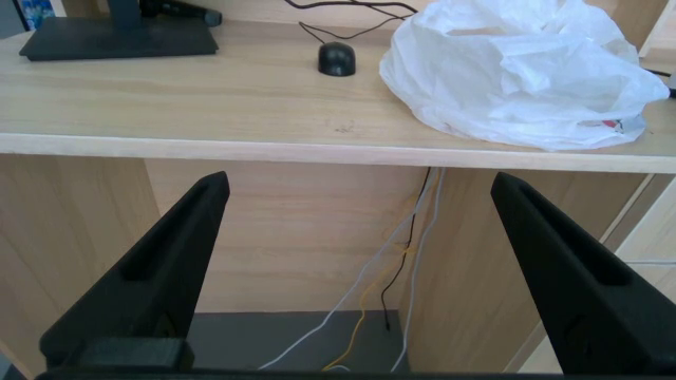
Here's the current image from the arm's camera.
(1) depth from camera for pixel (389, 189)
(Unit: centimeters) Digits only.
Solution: 94.3
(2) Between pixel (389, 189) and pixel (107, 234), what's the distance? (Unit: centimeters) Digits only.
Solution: 67.1
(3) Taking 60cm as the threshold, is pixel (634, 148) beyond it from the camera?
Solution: No
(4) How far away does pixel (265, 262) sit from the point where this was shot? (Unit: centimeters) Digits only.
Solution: 111.2
